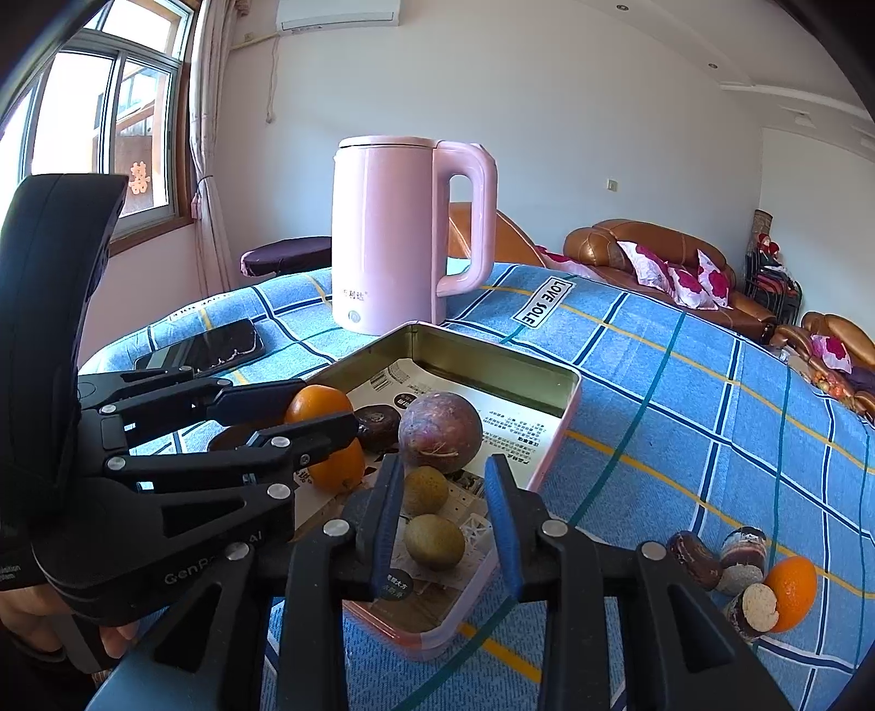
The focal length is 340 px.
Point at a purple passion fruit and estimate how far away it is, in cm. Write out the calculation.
Pixel: (440, 431)
Endpoints: (399, 425), (483, 439)
Apparent size = sqrt((483 - 399)**2 + (439 - 425)**2) = 85 px
Real size ~ 4.7 cm
Depth = focal length * real size / apparent size = 340 * 4.7 / 85 = 18.8 cm
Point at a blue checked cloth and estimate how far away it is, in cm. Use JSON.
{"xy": [683, 415], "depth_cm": 23.7}
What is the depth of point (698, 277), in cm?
207.2
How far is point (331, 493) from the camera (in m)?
0.179
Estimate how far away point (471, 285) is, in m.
0.341
